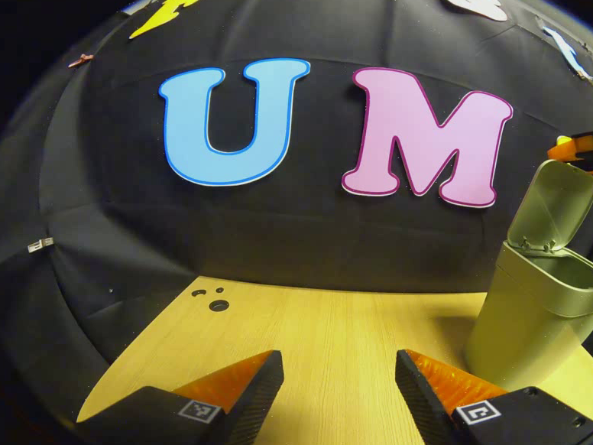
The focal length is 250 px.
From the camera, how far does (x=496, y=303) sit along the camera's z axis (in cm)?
28.3

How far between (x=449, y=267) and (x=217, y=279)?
0.650 meters

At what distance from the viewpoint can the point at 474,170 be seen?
40.5cm

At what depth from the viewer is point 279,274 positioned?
0.603 m

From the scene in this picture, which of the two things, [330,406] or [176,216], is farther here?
[176,216]

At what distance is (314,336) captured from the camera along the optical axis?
1.472 feet

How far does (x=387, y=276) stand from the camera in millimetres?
553

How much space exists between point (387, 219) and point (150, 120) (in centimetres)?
59.8

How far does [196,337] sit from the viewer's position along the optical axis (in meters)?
0.437

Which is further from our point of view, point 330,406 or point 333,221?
point 333,221

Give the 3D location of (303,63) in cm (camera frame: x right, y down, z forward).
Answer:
(-0.3, -34.9, 37.6)

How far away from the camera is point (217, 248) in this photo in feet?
1.936

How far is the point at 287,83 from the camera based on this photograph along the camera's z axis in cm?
39.7

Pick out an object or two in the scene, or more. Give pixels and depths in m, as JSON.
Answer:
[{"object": "wooden table", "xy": [319, 332], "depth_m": 0.462}, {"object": "black cloth wall", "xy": [304, 225], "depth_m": 0.523}, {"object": "olive-green bin", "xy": [537, 324], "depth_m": 0.175}]

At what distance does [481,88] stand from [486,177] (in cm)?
23.6

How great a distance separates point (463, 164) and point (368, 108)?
0.769 ft

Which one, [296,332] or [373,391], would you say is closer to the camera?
[373,391]

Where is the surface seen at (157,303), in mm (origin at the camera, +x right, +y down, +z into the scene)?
(-436, 257, 620)
